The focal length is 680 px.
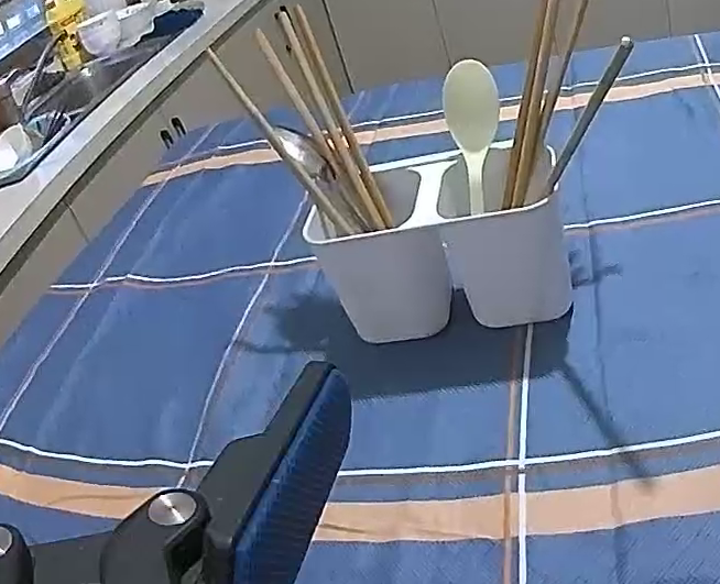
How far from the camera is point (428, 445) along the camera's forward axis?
37.7cm

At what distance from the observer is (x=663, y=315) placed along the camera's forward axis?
1.253ft

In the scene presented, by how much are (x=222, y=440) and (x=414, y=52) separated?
7.005 ft

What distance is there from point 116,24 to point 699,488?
189.8cm

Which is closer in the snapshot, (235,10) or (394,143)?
(394,143)

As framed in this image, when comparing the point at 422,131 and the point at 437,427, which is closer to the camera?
the point at 437,427

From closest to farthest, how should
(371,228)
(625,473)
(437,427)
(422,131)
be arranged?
(625,473), (437,427), (371,228), (422,131)

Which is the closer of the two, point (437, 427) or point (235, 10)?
point (437, 427)

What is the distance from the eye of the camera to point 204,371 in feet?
1.627

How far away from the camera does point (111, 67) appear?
157.6cm

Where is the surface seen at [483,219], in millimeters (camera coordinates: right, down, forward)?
(67, -40, 363)

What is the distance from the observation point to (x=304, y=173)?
0.431m

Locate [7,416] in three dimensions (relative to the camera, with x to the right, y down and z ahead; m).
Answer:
(-0.316, 0.116, 0.532)

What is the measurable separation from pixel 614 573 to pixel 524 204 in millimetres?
227

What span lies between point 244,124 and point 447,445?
0.589 m

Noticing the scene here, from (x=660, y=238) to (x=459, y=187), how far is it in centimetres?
14.7

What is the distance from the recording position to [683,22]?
200.3cm

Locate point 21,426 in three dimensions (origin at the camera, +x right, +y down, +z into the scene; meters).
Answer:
(-0.293, 0.119, 0.517)

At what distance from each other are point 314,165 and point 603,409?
237 mm

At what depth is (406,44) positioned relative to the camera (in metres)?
2.310

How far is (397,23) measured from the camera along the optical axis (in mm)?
2262

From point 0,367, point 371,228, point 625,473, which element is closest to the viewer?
point 625,473

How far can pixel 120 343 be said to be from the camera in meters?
0.560
